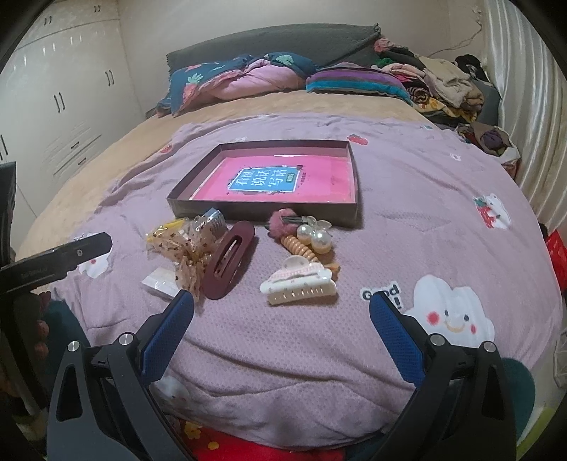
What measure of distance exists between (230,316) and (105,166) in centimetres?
103.0

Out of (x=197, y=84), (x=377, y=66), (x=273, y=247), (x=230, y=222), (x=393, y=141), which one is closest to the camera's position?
(x=273, y=247)

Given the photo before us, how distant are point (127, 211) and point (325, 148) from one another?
46.3 centimetres

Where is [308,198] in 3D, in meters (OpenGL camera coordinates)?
(0.043, 0.056, -0.343)

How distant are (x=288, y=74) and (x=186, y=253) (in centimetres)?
133.2

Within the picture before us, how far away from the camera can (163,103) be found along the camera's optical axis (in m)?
1.24

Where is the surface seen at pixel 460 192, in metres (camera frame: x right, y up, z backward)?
(0.343, 0.079, -0.308)

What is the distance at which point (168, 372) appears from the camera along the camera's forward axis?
19.2 cm

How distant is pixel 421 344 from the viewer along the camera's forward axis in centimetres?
6.3

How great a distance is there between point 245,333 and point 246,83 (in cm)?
137.9

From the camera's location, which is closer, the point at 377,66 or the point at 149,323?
the point at 149,323

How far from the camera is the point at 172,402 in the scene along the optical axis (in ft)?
0.62

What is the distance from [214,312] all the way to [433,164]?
50.7 cm

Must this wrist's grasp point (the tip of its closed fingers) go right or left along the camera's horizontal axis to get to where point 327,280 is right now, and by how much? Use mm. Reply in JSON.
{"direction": "right", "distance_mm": 42}

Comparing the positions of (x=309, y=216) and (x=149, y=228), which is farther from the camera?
(x=149, y=228)

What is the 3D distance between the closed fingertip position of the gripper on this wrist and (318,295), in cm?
10.0

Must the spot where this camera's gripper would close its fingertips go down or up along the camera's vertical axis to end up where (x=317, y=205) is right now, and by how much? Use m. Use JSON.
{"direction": "up", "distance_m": 0.072}

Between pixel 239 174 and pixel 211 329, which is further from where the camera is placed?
pixel 239 174

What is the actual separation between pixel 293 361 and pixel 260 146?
0.43 m

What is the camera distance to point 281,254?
27.2 centimetres

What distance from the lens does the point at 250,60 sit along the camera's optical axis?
1157 millimetres

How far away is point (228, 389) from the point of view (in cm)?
17.4

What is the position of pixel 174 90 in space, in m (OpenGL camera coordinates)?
(-0.721, 0.965, -1.105)

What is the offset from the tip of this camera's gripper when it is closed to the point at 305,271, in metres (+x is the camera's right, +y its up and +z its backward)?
(0.024, -0.003, -0.094)

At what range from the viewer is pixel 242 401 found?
0.571 feet

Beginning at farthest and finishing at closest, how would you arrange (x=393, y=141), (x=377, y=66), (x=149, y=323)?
(x=377, y=66) → (x=393, y=141) → (x=149, y=323)

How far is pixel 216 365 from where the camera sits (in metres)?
0.19
